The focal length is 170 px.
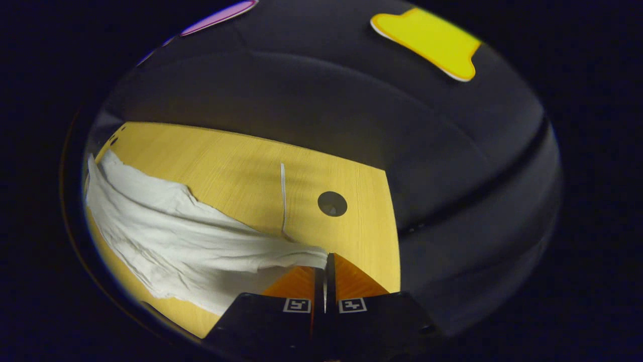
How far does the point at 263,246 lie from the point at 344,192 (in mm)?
210

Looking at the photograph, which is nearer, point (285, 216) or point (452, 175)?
point (285, 216)

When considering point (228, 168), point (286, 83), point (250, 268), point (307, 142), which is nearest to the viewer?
point (250, 268)

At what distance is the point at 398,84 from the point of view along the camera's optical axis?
0.200m

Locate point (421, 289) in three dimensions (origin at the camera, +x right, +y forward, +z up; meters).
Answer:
(0.326, 0.343, -0.388)

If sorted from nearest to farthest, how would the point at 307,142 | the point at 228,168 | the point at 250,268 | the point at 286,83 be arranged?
the point at 250,268
the point at 286,83
the point at 228,168
the point at 307,142

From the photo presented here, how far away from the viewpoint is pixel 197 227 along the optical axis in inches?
6.91

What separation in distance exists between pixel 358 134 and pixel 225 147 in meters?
0.306

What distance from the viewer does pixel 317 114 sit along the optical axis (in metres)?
0.293

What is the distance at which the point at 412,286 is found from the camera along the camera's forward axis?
37.2 cm

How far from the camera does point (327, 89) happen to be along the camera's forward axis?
9.18 inches

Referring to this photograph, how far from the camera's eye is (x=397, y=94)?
0.219 meters

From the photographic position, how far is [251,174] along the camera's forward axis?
296 mm

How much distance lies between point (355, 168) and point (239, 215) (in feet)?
1.007

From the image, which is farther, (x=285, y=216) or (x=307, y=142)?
(x=307, y=142)

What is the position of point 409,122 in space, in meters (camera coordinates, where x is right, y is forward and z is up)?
(0.178, 0.274, 0.145)

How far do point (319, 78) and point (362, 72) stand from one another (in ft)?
0.235

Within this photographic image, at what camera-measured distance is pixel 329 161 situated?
39.9 centimetres

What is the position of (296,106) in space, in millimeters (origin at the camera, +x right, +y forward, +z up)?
(-50, 275, 171)

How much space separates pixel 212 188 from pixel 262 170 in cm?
11.1

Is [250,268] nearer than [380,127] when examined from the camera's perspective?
Yes

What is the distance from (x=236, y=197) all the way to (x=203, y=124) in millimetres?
264

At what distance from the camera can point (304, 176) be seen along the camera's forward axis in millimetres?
337
